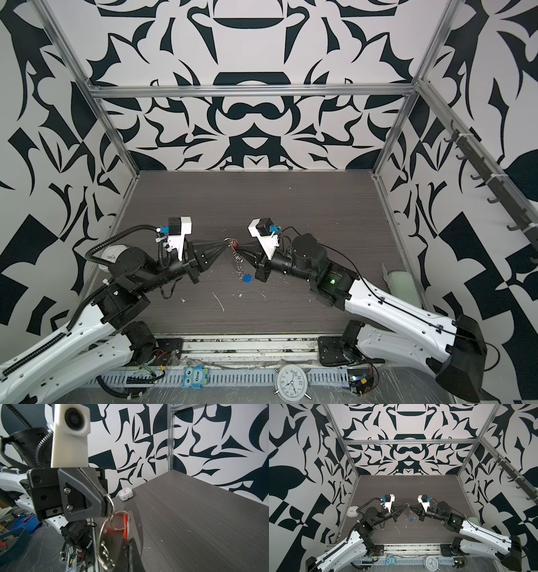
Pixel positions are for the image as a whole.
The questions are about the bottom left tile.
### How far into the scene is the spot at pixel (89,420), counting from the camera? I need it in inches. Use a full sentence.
Seen from the camera, the spot at pixel (89,420) lies at a depth of 4.7 in.

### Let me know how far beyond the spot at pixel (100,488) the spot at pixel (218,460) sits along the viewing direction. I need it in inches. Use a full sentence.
The front-to-back separation from the spot at pixel (100,488) back to the spot at pixel (218,460) is 16.5 in.

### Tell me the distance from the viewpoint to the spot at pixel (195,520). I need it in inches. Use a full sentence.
In this image, the depth of the spot at pixel (195,520) is roughly 16.2 in.

